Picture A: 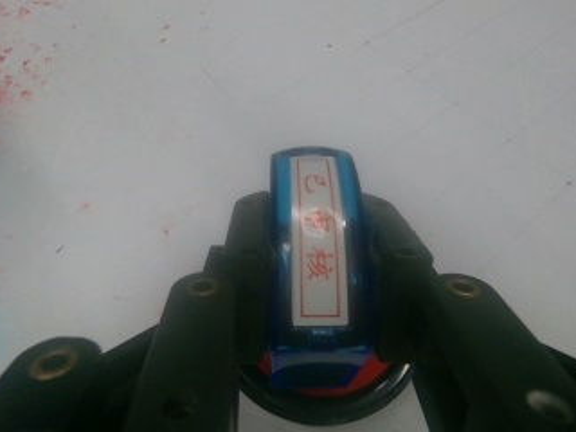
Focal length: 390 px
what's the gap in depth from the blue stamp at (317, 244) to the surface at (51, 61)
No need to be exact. 12 cm.
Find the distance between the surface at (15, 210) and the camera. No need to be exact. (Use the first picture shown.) 16 cm.
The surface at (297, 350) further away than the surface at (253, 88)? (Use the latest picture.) No.
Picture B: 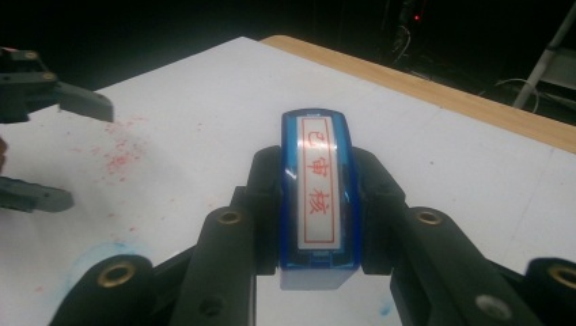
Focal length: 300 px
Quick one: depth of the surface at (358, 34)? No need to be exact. 145 cm.
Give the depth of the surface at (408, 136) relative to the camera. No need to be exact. 33 cm.
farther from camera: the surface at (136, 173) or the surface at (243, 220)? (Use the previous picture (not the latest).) The surface at (136, 173).
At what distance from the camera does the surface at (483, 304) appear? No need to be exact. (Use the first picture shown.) 7 cm.
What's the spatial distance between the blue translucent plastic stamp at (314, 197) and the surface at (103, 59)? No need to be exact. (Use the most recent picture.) 72 cm.
